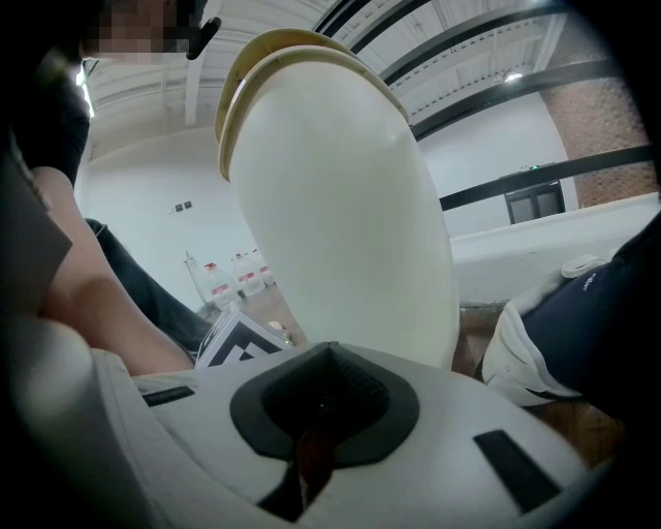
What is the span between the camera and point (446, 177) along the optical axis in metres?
3.889

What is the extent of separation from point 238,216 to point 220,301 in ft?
3.960

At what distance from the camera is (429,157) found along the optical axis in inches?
163.92

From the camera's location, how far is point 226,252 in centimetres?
189.2

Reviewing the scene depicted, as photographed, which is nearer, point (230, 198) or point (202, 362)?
point (202, 362)

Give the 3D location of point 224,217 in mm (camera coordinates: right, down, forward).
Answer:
(-1488, -621, 1927)

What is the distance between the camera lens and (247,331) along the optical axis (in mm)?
108

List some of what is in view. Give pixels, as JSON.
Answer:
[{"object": "bin", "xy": [341, 206]}]

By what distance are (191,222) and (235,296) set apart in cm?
117.7

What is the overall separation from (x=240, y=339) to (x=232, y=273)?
2.100 meters

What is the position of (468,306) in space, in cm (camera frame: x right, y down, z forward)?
(27.6, 9.0, 24.4)

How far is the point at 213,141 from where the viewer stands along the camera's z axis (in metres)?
1.825

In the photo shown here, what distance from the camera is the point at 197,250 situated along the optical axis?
168.2 centimetres

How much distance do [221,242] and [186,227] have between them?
53.1 cm

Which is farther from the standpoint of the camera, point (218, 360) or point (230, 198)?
point (230, 198)

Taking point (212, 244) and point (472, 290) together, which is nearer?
point (472, 290)

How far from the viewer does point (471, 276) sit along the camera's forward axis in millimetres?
248

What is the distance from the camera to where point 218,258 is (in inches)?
71.79
